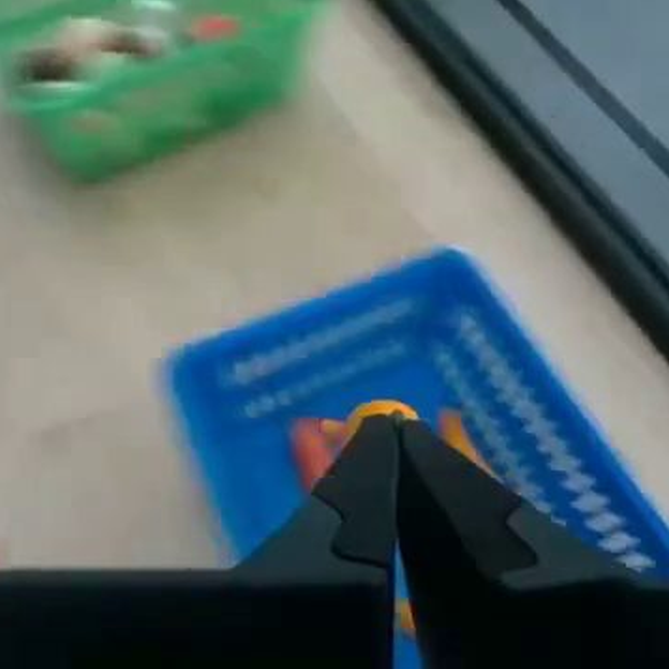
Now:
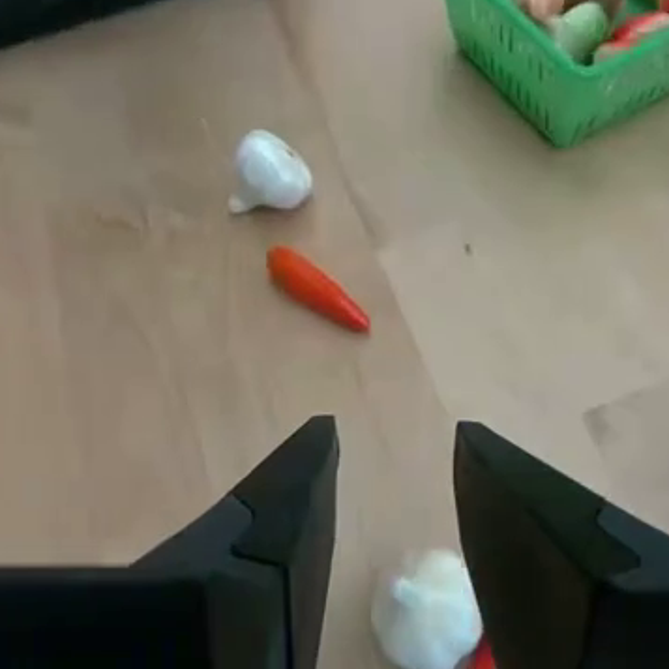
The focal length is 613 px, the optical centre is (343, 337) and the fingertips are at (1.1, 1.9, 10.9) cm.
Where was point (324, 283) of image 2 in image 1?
out of view
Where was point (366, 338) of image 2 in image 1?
out of view
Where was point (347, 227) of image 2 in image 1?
out of view
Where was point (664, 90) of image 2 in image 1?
[186, 129]
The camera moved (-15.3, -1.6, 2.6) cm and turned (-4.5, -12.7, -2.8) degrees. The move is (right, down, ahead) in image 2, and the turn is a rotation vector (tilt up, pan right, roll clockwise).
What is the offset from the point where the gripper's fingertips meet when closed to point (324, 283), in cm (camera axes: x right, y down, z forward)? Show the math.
Match in image 1: out of view, so can't triangulate
Estimated depth ≈ 25.1 cm
Right of the camera = (x - centre x) · depth / focal length = (324 - 343) · 25.1 / 613 = -0.8 cm
Down from the camera = (y - centre y) · depth / focal length = (283 - 337) · 25.1 / 613 = -2.2 cm
From the fingertips = (right, down, depth) - fingertips = (-0.8, -2.2, 25.1) - (1.1, 1.9, 10.9) = (-1.9, -4.1, 14.2) cm
If I closed now, would that point be between the fingertips? no
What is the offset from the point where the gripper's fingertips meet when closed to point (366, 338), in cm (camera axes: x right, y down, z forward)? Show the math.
Match in image 1: out of view, so can't triangulate
Estimated depth ≈ 25.0 cm
Right of the camera = (x - centre x) · depth / focal length = (366 - 343) · 25.0 / 613 = 0.9 cm
Down from the camera = (y - centre y) · depth / focal length = (338 - 337) · 25.0 / 613 = 0.0 cm
From the fingertips = (right, down, depth) - fingertips = (0.9, 0.0, 25.0) - (1.1, 1.9, 10.9) = (-0.2, -1.9, 14.1) cm
If I closed now, would that point be between the fingertips? no
